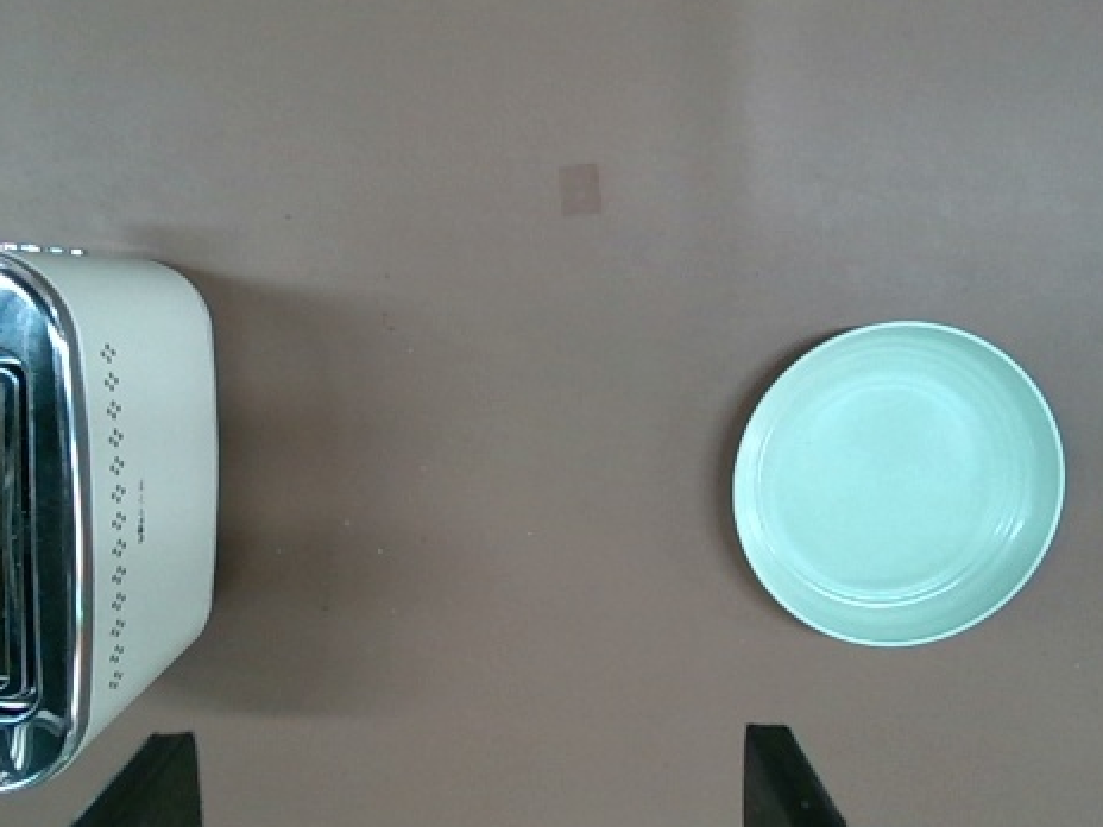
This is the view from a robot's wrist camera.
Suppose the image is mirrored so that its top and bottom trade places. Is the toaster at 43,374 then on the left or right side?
Left.

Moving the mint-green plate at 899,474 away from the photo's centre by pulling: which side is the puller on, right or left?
Right.

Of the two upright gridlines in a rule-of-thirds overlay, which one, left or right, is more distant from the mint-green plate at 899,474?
Left.

